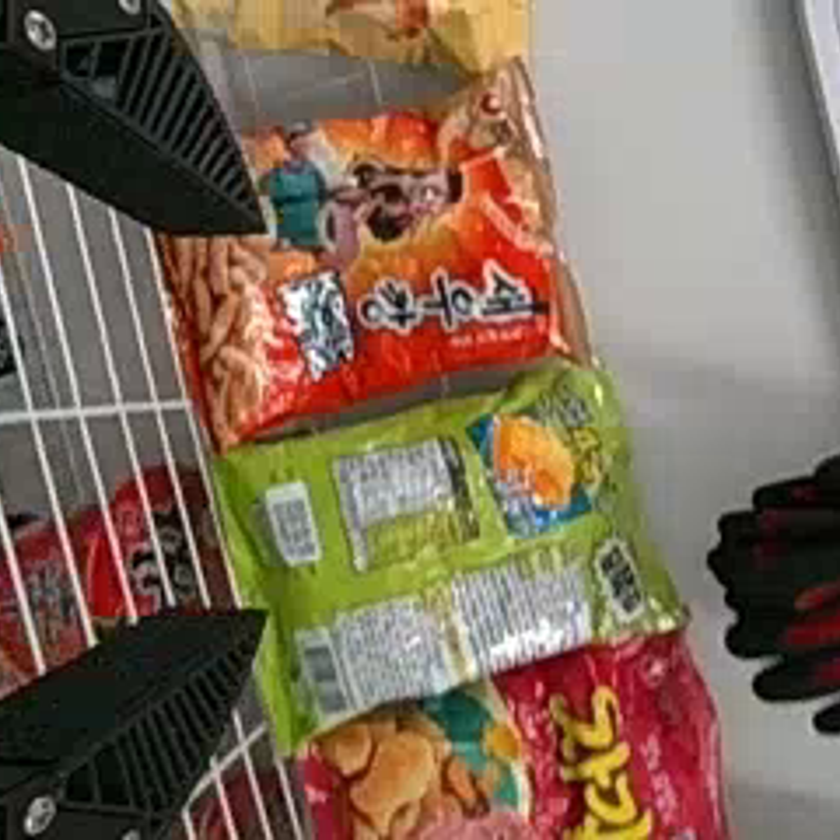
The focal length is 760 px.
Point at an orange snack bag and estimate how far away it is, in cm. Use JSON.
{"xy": [400, 288], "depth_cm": 38.9}
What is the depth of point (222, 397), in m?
0.372
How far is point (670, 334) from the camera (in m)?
0.449
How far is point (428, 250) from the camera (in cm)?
38.1
